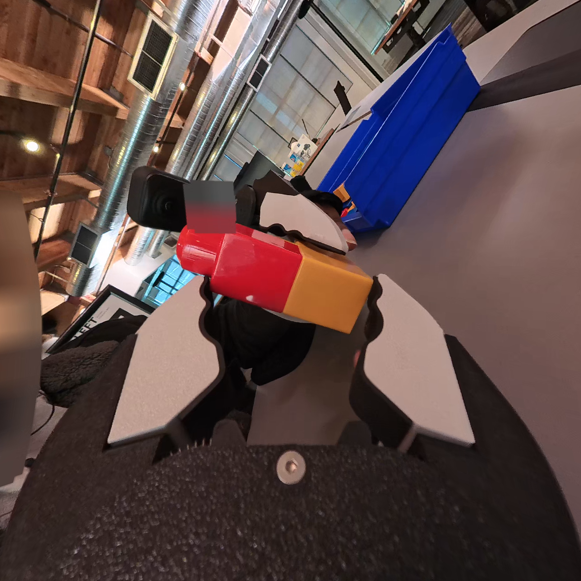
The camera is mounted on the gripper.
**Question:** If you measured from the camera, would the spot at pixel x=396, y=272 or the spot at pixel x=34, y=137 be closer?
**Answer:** the spot at pixel x=396, y=272

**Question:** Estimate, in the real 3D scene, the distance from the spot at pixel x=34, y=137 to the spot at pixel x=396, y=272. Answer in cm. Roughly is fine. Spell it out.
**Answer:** four hundred thirty-two centimetres

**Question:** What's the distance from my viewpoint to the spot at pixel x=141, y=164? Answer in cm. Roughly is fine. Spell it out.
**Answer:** three hundred fifty-six centimetres

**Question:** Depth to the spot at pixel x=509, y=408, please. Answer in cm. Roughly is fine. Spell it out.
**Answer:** six centimetres

